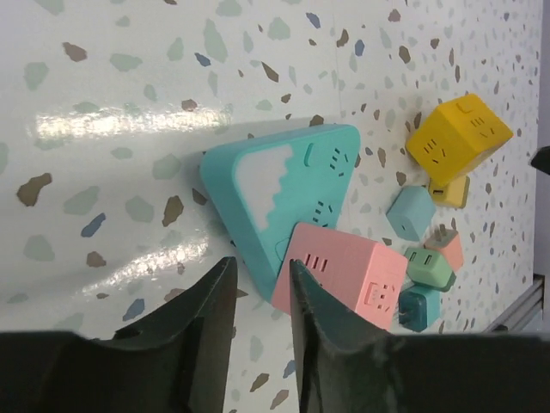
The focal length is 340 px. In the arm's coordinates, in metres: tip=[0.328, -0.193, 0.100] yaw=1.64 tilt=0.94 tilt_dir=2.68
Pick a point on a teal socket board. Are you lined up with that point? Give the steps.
Teal socket board: at (268, 184)
Going straight down, the gripper lands at: (187, 237)
Offset right in the picture ≈ 0.034 m
Offset up in the picture ≈ 0.036 m
Picture right, in the arm's axes = (cos(yaw), sin(yaw)) = (cos(1.64), sin(1.64)) = (-0.069, 0.998)
Picture up, in the arm's axes = (-sin(yaw), cos(yaw)) = (-0.998, -0.069)
Move = offset right × picture right + offset up × picture up = 0.034 × (-0.069, 0.998) + 0.036 × (-0.998, -0.069) = (-0.038, 0.031) m
Target = tip + move = (0.328, -0.193) + (-0.038, 0.031) = (0.290, -0.162) m
Length of the move = √((-0.038)² + 0.031²) = 0.049 m
Lined up (within 0.02 m)? 0.049 ≥ 0.02, so no
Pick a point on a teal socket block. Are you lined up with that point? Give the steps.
Teal socket block: at (411, 212)
Going straight down, the gripper lands at: (187, 237)
Offset right in the picture ≈ 0.223 m
Offset up in the picture ≈ 0.009 m
Picture right, in the arm's axes = (cos(yaw), sin(yaw)) = (cos(1.64), sin(1.64)) = (-0.069, 0.998)
Picture up, in the arm's axes = (-sin(yaw), cos(yaw)) = (-0.998, -0.069)
Move = offset right × picture right + offset up × picture up = 0.223 × (-0.069, 0.998) + 0.009 × (-0.998, -0.069) = (-0.024, 0.222) m
Target = tip + move = (0.328, -0.193) + (-0.024, 0.222) = (0.304, 0.029) m
Length of the move = √((-0.024)² + 0.222²) = 0.223 m
Lined up (within 0.02 m)? 0.223 ≥ 0.02, so no
